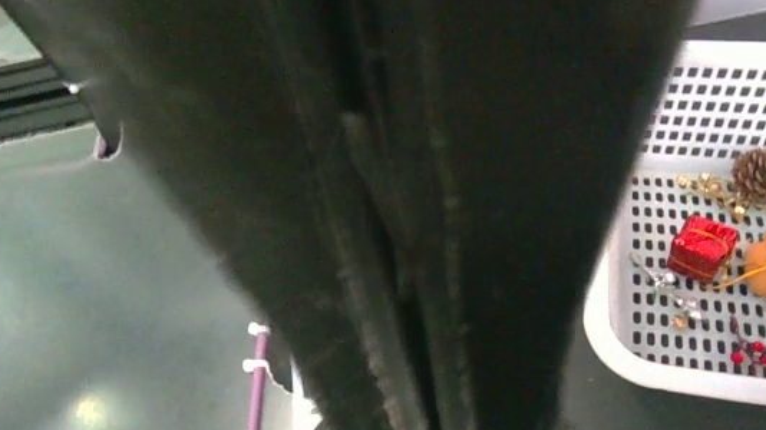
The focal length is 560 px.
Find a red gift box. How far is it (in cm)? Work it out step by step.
Position in the image: (702, 248)
Endpoints: (687, 277), (715, 221)
Size in pixels = √((715 - 687)² + (277 - 221)²) = 63 px
Real size ≈ 4.6 cm
Depth = focal length × real size / size in pixels = 560 × 4.6 / 63 = 40.9 cm
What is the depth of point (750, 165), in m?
0.441
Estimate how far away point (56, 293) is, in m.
0.476
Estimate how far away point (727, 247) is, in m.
0.400
